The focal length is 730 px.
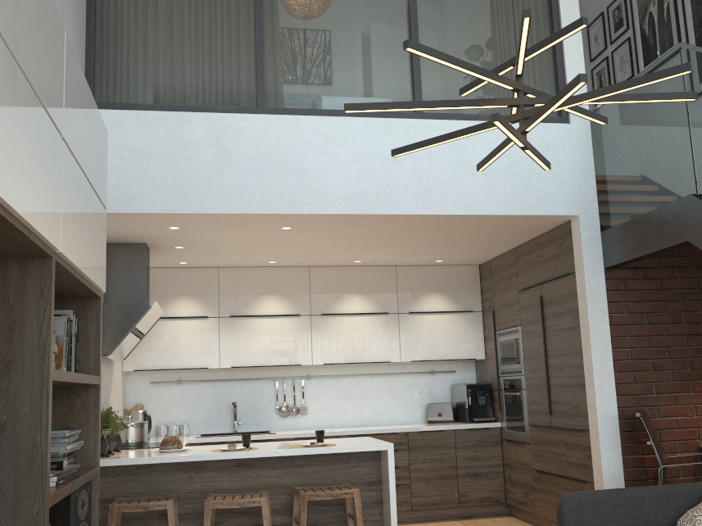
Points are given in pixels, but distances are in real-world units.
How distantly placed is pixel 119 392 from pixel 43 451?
4.26 meters

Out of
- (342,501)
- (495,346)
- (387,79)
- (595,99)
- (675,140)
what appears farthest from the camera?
(495,346)

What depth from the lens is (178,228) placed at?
206 inches

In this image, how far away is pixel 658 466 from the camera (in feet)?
16.7

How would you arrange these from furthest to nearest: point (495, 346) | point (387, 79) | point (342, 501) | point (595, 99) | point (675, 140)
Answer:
point (495, 346) → point (387, 79) → point (342, 501) → point (675, 140) → point (595, 99)

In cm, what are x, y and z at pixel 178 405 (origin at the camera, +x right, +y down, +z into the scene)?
(-163, 135, 687)

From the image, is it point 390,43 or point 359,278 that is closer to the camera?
point 390,43

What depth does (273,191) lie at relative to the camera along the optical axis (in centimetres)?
492

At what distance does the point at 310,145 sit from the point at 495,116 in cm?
296

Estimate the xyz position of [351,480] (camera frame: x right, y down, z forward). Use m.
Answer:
(0.00, 1.47, 4.89)

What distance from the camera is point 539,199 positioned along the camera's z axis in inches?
207

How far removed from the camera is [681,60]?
14.6ft

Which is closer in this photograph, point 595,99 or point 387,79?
point 595,99

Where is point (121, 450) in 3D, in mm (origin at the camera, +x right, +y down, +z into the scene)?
(-1641, 1339, 5186)

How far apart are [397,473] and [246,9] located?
411 cm

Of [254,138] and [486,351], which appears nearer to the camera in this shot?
[254,138]

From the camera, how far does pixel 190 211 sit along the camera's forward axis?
480 cm

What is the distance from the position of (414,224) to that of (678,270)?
1.99m

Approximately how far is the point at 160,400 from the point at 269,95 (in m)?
3.26

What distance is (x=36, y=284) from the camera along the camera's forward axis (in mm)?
2332

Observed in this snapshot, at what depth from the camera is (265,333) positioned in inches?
268

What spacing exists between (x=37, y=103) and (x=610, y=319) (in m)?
4.24

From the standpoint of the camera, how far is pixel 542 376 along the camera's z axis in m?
5.90
